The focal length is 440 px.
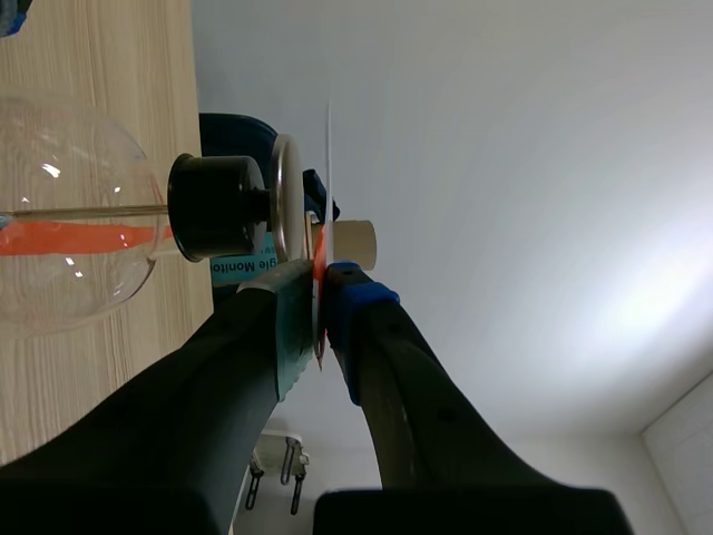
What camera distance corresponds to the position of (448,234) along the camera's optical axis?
47.15 inches

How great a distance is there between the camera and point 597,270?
1.33m

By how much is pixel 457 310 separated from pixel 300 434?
1.27 m

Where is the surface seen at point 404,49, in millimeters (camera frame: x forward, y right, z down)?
(822, 79, -408)

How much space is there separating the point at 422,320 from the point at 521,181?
0.63 meters

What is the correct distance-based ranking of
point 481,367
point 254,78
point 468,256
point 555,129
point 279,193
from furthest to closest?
point 481,367
point 468,256
point 555,129
point 254,78
point 279,193

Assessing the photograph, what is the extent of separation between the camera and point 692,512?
2.07 meters

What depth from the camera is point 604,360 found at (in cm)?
175.5

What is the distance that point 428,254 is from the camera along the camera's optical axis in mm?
1257

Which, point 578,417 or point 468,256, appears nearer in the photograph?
point 468,256

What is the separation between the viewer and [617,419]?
7.324ft

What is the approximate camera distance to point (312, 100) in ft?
2.93

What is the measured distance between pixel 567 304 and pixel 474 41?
3.195ft

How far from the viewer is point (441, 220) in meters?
1.16

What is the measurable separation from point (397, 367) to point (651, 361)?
6.877 ft

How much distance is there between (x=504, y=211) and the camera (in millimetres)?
1137

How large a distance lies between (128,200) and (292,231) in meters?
0.06

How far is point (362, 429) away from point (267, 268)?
1.87 metres

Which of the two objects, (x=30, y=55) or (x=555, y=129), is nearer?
(x=30, y=55)

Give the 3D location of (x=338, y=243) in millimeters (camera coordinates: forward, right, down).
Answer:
(639, -37, -31)

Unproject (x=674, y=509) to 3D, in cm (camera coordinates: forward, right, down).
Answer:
(219.2, 158.6, 125.0)

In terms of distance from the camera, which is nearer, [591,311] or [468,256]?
[468,256]

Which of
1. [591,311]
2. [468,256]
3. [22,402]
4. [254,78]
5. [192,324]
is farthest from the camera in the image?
[591,311]
